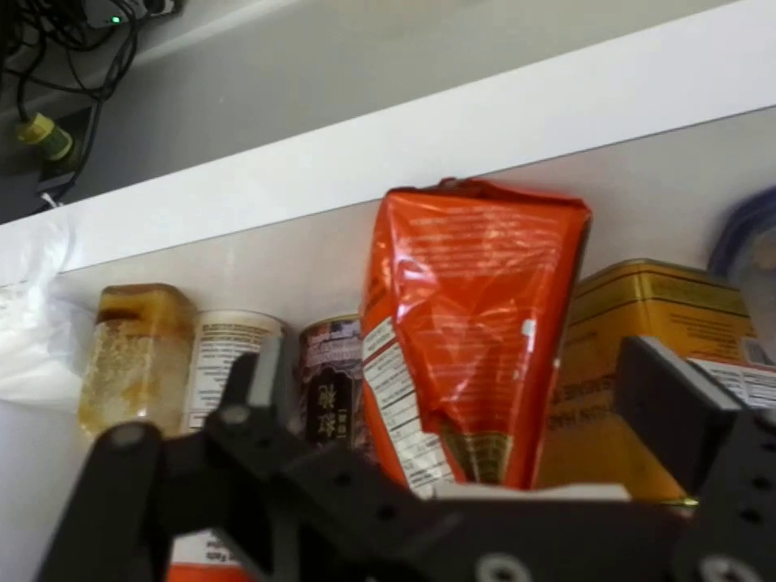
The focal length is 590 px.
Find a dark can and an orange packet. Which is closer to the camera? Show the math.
Dark can: pixel (328, 340), depth ≈ 32.2 cm
Orange packet: pixel (476, 247), depth ≈ 19.0 cm
Comparison: 19.0 < 32.2
Closer to the camera: orange packet
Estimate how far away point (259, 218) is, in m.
0.235
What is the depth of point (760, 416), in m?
0.117
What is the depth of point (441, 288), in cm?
19.0
